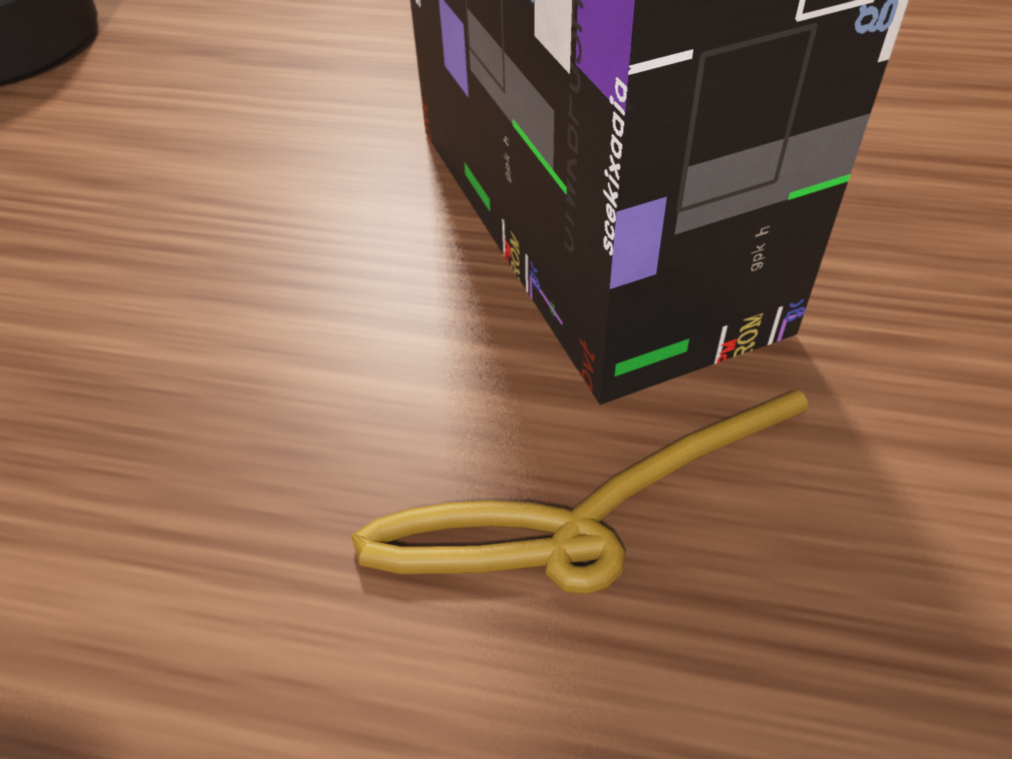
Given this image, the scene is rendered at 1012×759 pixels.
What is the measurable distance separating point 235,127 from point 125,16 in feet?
0.38

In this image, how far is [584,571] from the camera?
19.4 cm

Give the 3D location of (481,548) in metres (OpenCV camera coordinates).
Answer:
(-0.006, 0.039, 0.198)

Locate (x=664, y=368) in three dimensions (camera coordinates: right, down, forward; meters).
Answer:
(0.043, -0.003, 0.232)

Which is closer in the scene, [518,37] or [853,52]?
[853,52]

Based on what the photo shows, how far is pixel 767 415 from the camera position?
0.22 metres

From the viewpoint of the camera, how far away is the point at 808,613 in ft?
0.63

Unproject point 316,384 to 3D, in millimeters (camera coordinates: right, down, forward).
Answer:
(-53, 1, 241)

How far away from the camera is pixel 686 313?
0.22 metres

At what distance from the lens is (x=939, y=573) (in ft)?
0.65

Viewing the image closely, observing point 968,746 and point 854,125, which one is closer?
point 968,746

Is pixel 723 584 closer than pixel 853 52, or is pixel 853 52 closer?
pixel 853 52

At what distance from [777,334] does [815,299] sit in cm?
2.4

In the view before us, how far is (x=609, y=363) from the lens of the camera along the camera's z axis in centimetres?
22.0

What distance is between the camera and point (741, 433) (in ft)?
0.72

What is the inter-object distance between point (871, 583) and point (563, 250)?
108mm

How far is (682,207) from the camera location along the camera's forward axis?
189mm

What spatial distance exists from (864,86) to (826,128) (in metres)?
0.01

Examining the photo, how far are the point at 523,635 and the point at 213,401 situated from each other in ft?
0.36

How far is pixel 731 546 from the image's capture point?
20.4 centimetres

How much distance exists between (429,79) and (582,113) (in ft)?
0.40
